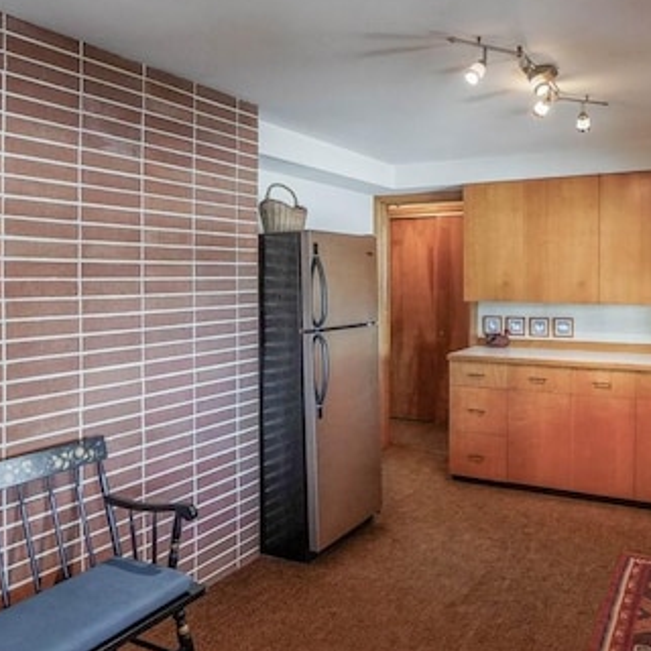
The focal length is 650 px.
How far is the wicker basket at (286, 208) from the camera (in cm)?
355.5
